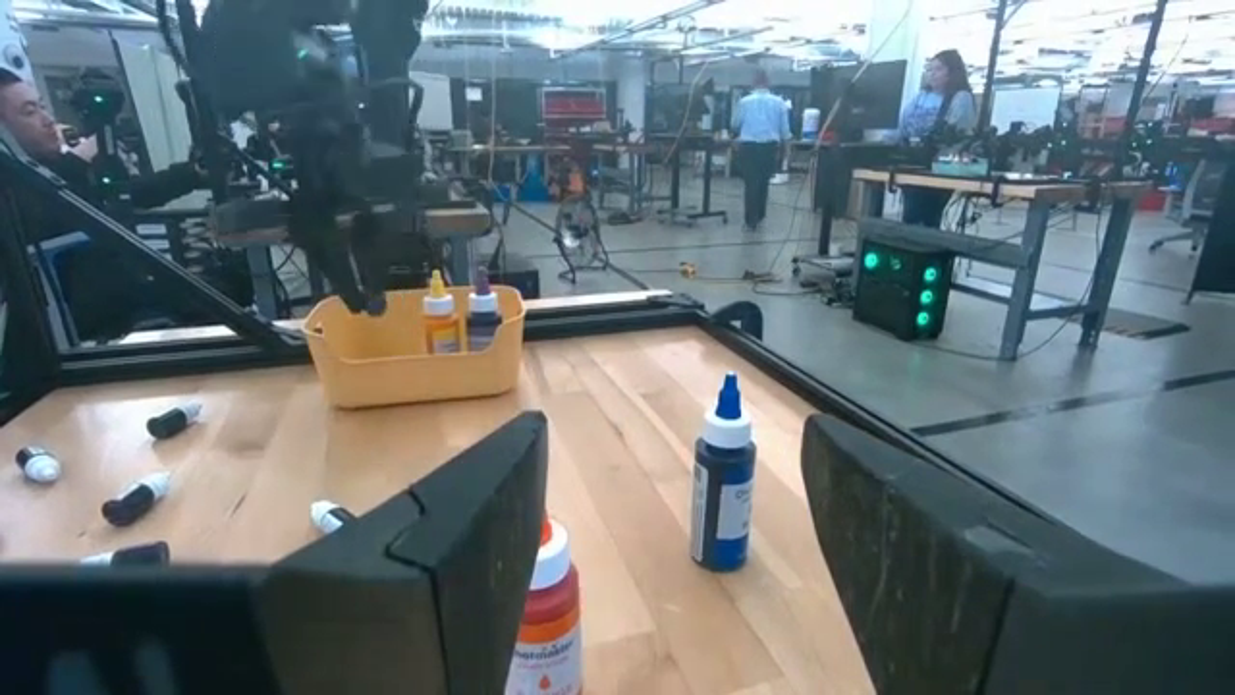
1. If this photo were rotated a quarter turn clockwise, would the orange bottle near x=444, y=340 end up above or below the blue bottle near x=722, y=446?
above
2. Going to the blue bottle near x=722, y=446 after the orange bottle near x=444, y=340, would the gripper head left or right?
right
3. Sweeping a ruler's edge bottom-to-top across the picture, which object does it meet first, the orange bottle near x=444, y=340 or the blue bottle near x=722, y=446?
the blue bottle
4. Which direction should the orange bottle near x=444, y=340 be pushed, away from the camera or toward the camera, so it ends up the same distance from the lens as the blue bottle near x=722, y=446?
toward the camera
